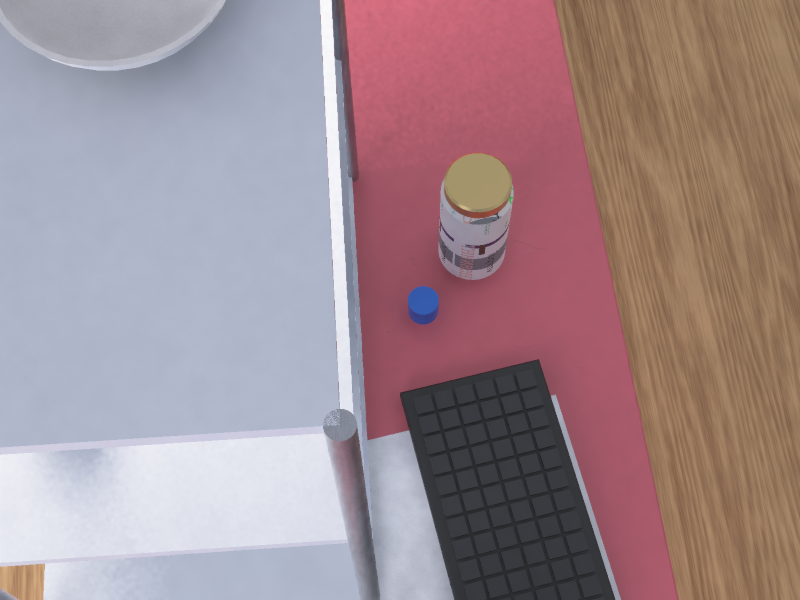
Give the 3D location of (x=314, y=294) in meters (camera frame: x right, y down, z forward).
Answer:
(-0.035, -0.002, 0.516)

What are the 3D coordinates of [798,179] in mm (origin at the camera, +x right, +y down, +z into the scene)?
(663, -201, 2076)

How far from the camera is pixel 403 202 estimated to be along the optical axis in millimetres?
1211

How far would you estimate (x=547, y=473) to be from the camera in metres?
1.08

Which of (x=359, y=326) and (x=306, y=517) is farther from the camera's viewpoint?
(x=359, y=326)

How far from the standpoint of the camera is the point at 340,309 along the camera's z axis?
72.7cm

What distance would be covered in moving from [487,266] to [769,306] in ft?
3.21

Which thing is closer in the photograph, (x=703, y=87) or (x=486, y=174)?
(x=486, y=174)

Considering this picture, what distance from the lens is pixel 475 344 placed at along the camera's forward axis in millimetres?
1150

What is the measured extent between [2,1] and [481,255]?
2.086 ft

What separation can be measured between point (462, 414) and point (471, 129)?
0.30 meters

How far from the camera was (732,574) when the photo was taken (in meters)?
1.81

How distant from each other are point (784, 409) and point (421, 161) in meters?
0.94

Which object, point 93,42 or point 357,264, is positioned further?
point 357,264

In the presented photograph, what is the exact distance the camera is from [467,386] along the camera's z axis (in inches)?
43.93

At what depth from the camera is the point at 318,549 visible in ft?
2.85

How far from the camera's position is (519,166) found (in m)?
1.23

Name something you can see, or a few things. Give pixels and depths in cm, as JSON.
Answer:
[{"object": "cylinder", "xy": [423, 305], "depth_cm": 114.1}]
